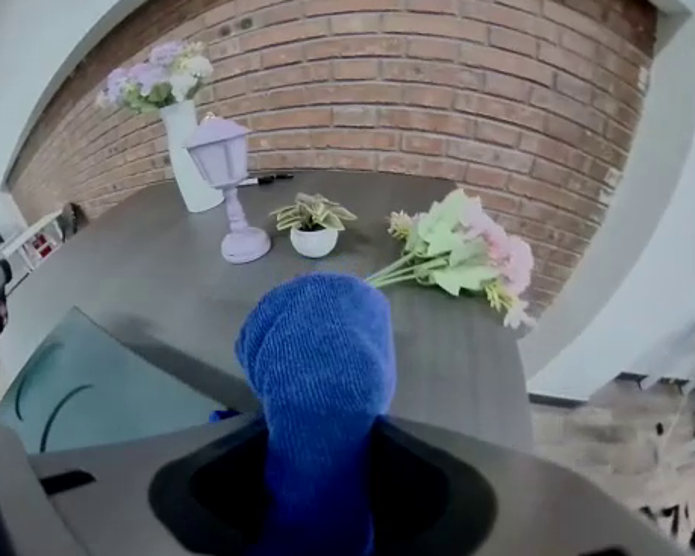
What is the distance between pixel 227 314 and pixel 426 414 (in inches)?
8.53

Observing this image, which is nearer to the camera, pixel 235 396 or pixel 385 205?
pixel 235 396

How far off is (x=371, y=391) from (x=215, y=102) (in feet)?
2.830

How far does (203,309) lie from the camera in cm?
23.3

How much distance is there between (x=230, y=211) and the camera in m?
0.282

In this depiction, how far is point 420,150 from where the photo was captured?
560mm

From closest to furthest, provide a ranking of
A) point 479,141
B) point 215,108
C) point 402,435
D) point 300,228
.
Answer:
point 402,435, point 300,228, point 479,141, point 215,108

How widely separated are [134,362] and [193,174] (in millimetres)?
410

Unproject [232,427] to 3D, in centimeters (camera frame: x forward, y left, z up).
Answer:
(5.9, 3.7, -4.9)

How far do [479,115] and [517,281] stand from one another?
1.580 ft

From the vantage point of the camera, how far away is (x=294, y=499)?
5.6 cm

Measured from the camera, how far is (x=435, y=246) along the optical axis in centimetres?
25.1

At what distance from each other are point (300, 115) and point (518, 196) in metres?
0.627

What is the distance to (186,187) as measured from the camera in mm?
427

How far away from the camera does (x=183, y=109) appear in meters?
0.336

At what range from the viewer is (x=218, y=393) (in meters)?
0.160

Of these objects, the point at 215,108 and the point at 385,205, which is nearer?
the point at 385,205

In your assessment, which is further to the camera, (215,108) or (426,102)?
(215,108)

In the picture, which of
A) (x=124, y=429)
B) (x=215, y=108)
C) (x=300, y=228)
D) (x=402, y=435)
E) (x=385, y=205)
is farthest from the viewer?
(x=215, y=108)

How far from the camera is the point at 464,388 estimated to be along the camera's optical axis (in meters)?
0.168

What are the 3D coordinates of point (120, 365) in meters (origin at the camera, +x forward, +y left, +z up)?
(0.169, 0.247, -0.091)

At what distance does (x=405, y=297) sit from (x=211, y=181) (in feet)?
0.859

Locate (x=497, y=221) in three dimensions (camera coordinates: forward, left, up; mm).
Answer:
(607, -431, 167)
